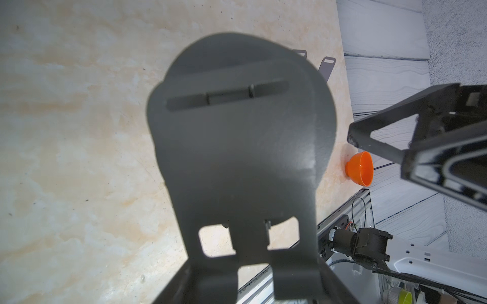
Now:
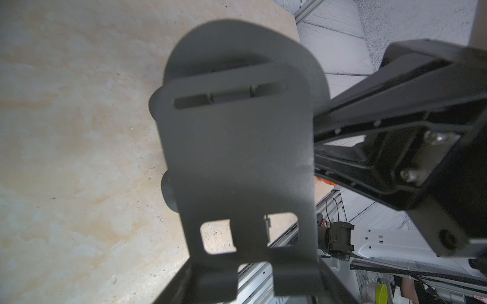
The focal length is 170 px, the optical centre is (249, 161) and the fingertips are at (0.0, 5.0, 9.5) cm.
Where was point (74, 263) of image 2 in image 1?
[107, 262]
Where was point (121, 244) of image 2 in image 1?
[149, 245]
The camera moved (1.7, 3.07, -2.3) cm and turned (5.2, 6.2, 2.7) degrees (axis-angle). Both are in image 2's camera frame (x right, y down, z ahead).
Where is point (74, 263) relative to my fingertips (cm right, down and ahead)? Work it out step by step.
Same point in image 1: (107, 262)
Lens distortion: small
Corrected for the turn = (107, 262) rotated by (-5.2, -6.2, -2.7) degrees = (67, 306)
Parallax in y = 306 − 263 = 43 px
Pixels from centre = 306 − 161 = 145 px
Depth = (focal length × move down − pixels from centre × move ahead) / parallax = (170 × 3.07 − 145 × (-2.3)) / 43 = (521.9 − (-333.5)) / 43 = 855.4 / 43 = 19.9 cm
Right of the camera ≈ -20.6 cm
Down from the camera ≈ 11.2 cm
Offset = (right, down, depth) − fingertips = (-20.6, 11.2, 19.9) − (0.0, 5.0, 9.5) = (-20.6, 6.2, 10.4) cm
Between the fingers? no
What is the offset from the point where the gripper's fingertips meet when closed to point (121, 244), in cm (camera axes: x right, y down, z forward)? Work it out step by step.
Same point in image 1: (149, 245)
Lens distortion: small
Corrected for the turn = (149, 245) rotated by (-5.2, -6.2, -2.7) degrees = (121, 278)
Parallax in y = 278 − 244 = 34 px
Pixels from centre = 278 − 161 = 117 px
Depth = (focal length × move down − pixels from centre × move ahead) / parallax = (170 × 3.07 − 117 × (-2.3)) / 34 = (521.9 − (-269.1)) / 34 = 791 / 34 = 23.3 cm
Right of the camera ≈ -17.5 cm
Down from the camera ≈ 10.7 cm
Offset = (right, down, depth) − fingertips = (-17.5, 10.7, 23.3) − (0.0, 5.0, 9.5) = (-17.5, 5.7, 13.8) cm
Between the fingers? no
